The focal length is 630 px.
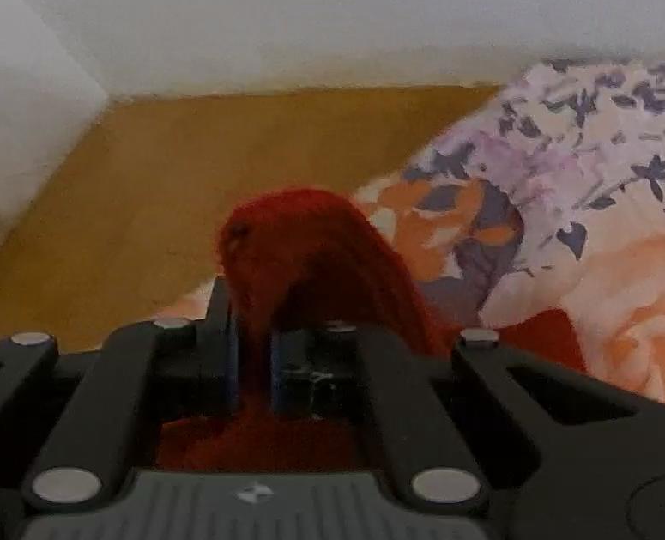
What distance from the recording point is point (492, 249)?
0.240 m

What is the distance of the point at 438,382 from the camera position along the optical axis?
0.089 m

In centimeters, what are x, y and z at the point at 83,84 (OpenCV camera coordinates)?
(-22.5, -16.4, 52.4)

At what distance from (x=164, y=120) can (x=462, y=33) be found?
0.863 feet

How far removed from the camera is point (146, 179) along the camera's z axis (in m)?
0.424

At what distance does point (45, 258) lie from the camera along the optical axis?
434 millimetres

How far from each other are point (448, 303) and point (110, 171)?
0.319 meters

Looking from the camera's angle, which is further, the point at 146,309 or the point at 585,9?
the point at 146,309

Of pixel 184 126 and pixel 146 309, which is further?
pixel 184 126

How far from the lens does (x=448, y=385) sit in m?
0.090

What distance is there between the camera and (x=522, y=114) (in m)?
0.258

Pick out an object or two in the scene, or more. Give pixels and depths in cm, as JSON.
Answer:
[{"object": "wooden ledge", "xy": [192, 174], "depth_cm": 39.6}]

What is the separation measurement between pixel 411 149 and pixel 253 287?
0.209 metres

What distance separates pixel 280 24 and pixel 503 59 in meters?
0.133

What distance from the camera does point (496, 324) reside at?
8.76 inches

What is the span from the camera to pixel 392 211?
0.887 ft

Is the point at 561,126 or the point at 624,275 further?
the point at 561,126

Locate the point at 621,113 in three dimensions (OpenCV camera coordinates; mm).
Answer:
(114, -55, 223)
